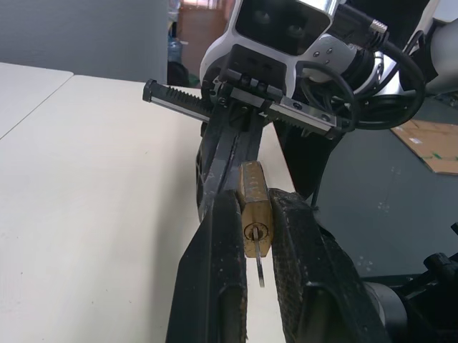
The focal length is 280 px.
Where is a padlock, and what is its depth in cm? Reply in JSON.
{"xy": [255, 218], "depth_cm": 9.1}
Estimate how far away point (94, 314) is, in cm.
21.0
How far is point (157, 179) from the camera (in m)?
0.341
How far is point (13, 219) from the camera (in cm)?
26.9
